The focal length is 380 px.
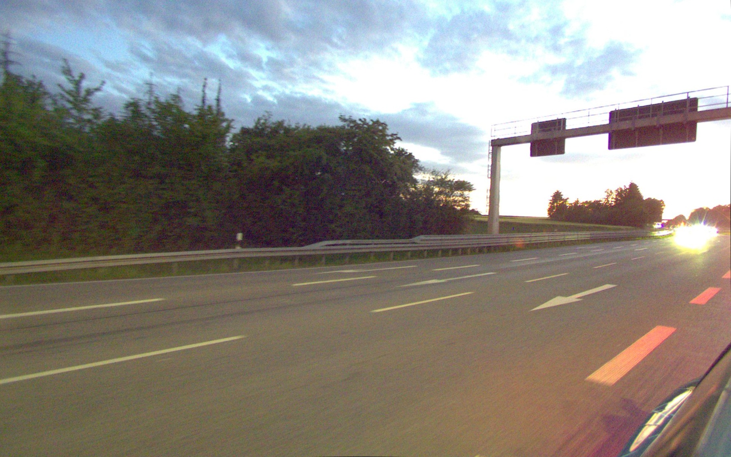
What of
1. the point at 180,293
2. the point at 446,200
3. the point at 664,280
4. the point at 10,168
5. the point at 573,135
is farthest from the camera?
the point at 446,200

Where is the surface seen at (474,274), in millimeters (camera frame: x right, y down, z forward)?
(3658, 1542, 12177)

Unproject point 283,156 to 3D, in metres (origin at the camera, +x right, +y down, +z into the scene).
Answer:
(-4.57, -3.83, 22.27)

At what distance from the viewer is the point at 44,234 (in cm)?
1565

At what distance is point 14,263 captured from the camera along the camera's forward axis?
1236 cm

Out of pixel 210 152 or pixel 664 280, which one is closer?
pixel 664 280

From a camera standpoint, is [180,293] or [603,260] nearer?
[180,293]

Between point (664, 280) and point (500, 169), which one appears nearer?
point (664, 280)

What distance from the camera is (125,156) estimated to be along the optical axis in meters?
14.7

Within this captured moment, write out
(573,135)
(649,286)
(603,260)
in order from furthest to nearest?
(573,135)
(603,260)
(649,286)

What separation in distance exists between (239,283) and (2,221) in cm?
985

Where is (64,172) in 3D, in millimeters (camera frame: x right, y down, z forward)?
(-11168, -1878, 14249)

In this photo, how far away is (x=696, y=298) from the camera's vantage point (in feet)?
26.1

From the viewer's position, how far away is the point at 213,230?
54.7ft

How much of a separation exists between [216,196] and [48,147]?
20.0 feet

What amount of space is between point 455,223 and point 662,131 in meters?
12.7

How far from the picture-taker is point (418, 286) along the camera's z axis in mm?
9420

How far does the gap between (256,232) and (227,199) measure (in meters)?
2.03

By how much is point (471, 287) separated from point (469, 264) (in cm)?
661

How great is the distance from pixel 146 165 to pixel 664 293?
1762 cm

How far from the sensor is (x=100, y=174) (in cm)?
1484

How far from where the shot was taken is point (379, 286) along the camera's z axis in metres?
9.38

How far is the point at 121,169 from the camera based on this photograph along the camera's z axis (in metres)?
14.9
